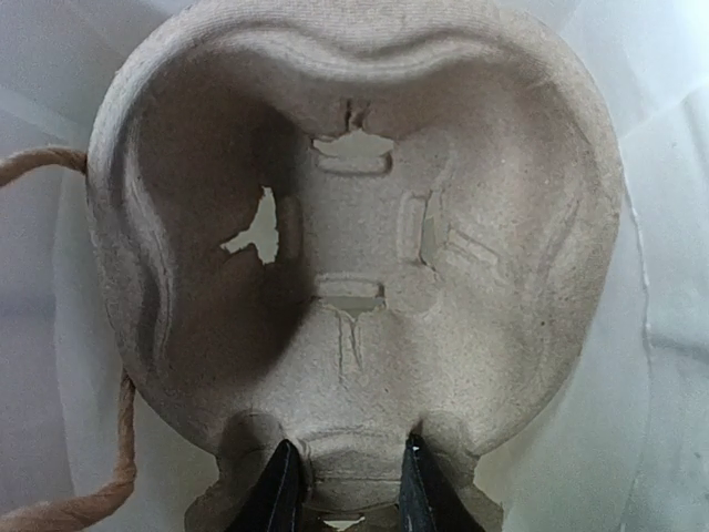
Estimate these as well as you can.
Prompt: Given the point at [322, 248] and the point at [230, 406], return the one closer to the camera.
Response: The point at [230, 406]

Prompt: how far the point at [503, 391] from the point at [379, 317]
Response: 43 mm

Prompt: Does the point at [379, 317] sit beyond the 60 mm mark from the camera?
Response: Yes

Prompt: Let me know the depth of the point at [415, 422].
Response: 88 mm

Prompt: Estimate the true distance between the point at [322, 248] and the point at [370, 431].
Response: 52 mm

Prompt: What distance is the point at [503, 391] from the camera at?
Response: 84 mm

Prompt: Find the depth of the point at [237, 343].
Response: 97 mm

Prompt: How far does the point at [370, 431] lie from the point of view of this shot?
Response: 84 mm

